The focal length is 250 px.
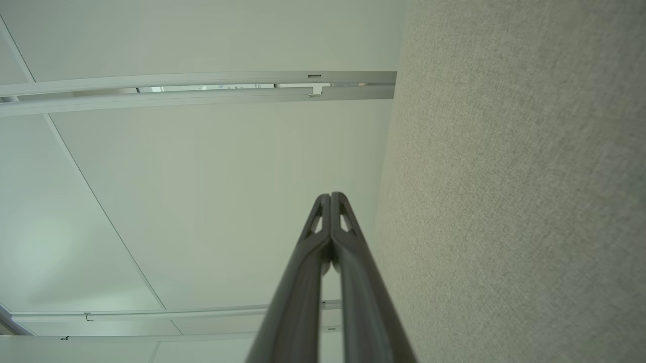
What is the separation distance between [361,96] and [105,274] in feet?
3.81

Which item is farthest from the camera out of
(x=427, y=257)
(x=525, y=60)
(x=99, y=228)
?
(x=99, y=228)

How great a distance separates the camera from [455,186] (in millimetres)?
216

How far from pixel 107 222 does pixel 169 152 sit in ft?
1.22

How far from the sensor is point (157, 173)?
751 mm

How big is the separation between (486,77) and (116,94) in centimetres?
80.9

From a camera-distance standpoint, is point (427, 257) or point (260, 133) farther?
point (260, 133)

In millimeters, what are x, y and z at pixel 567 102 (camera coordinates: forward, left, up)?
(120, -122, 39)

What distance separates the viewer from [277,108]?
688 millimetres

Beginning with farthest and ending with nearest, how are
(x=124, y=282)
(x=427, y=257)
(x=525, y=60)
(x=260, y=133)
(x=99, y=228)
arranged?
(x=124, y=282) → (x=99, y=228) → (x=260, y=133) → (x=427, y=257) → (x=525, y=60)

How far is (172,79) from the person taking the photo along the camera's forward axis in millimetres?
620

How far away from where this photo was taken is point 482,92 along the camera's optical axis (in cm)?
17.8

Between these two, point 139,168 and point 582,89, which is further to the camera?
point 139,168

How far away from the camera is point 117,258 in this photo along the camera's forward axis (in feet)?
2.98

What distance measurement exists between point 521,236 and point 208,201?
835 mm

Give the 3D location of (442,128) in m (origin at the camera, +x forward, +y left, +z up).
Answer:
(0.233, -0.112, 0.049)

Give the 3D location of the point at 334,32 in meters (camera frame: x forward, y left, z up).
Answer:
(0.611, -0.029, 0.367)

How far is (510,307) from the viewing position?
0.535 ft

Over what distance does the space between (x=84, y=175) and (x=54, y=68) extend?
30.8cm

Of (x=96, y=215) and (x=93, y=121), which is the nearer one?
(x=93, y=121)

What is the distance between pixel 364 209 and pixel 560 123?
78.3cm

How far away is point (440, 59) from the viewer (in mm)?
233

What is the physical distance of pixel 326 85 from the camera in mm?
667
